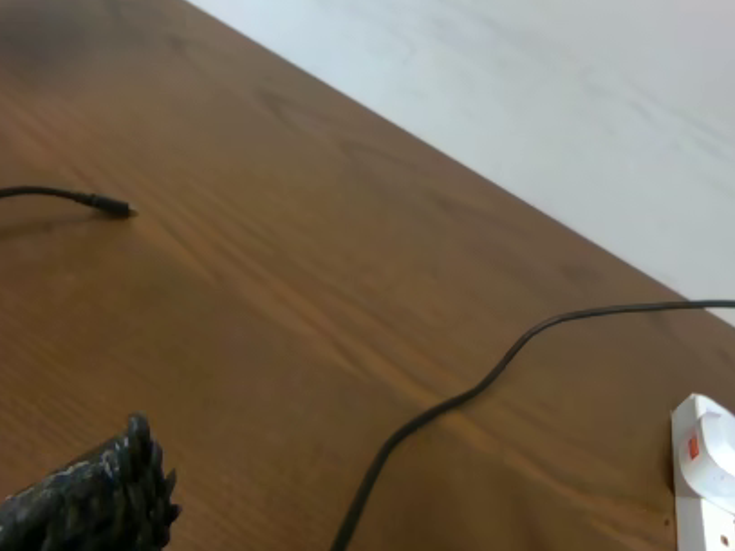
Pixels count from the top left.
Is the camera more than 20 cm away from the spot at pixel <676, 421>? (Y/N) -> Y
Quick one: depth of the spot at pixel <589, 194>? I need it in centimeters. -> 58.3
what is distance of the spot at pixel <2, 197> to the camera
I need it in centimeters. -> 35.1
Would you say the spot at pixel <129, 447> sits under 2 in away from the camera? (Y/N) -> N
